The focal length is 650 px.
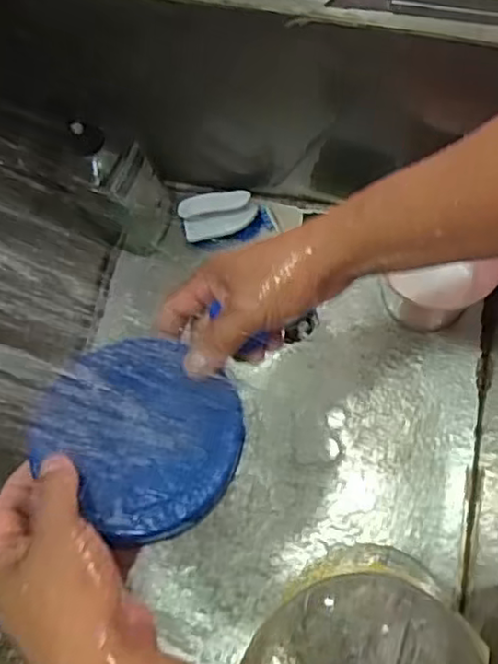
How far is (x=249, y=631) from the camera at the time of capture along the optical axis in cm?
78.4

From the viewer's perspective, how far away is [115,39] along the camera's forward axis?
746 millimetres

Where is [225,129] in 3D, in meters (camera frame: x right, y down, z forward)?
(-0.027, -0.279, 0.880)

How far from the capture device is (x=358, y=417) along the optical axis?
2.638ft

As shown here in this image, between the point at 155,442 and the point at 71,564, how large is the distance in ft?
0.254

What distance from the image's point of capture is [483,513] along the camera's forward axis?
755 mm

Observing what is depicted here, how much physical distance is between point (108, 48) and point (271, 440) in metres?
0.489

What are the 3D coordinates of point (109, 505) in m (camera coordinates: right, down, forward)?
(-0.074, 0.095, 0.407)

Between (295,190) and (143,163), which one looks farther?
(295,190)

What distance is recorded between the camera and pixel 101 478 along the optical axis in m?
0.410

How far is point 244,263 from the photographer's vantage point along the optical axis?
16.30 inches

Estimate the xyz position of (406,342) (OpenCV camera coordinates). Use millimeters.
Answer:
(204, 11, 813)

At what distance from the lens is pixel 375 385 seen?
807 millimetres

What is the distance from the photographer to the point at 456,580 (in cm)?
74.0

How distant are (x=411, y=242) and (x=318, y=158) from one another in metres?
0.508

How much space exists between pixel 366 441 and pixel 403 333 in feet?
0.464

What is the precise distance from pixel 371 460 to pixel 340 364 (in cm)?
12.3

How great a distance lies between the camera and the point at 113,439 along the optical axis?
1.360 feet

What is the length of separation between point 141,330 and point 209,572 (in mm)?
304
